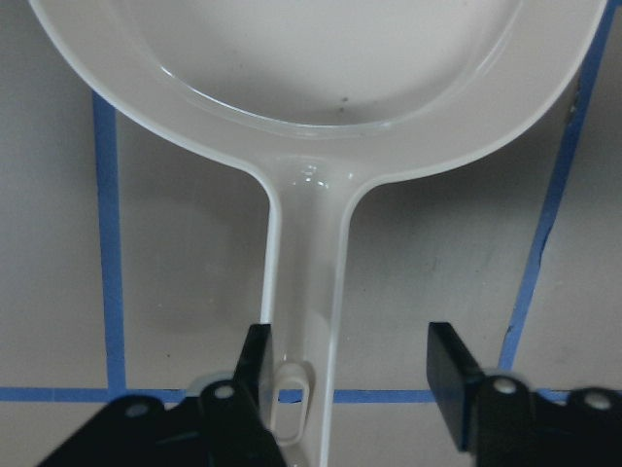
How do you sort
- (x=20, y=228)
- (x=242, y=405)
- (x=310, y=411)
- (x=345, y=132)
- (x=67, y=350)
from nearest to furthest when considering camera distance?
(x=242, y=405), (x=310, y=411), (x=345, y=132), (x=20, y=228), (x=67, y=350)

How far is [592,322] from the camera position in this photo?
0.289 meters

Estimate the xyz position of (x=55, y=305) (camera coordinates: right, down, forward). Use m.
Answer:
(-0.140, 0.039, 0.241)

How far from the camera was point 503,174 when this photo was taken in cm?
24.8

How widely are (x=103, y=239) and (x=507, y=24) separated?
8.55 inches

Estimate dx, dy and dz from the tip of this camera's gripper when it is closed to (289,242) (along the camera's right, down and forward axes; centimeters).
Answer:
(-2.3, -3.5, 1.2)

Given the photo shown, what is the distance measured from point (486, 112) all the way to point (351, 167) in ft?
0.197

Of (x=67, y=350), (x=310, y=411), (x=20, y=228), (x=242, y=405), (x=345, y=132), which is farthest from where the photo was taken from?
(x=67, y=350)

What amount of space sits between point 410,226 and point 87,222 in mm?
168

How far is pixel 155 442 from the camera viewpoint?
98 millimetres

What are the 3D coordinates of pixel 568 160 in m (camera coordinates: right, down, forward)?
(0.137, -0.040, 0.250)

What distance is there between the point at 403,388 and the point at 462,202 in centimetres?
12.3

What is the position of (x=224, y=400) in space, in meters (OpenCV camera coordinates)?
(-0.021, 0.038, 0.104)

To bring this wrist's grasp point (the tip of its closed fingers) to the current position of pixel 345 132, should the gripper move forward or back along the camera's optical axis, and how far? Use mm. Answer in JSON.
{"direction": "forward", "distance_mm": 40}

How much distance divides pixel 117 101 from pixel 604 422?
15.3cm

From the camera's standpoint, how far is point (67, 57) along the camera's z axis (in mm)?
135

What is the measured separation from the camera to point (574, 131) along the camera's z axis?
245 mm

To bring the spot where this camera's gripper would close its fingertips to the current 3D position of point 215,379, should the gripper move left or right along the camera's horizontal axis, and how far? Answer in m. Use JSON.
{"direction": "left", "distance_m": 0.037}

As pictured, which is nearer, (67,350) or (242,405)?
(242,405)

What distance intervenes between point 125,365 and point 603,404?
237 mm

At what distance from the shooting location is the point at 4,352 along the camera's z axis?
0.807 ft

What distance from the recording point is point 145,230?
0.233m

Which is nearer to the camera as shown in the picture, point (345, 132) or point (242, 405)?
point (242, 405)

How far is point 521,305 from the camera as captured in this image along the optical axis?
0.911 feet

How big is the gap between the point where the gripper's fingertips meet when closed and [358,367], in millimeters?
126

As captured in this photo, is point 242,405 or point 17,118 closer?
point 242,405

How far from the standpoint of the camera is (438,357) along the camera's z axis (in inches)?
5.74
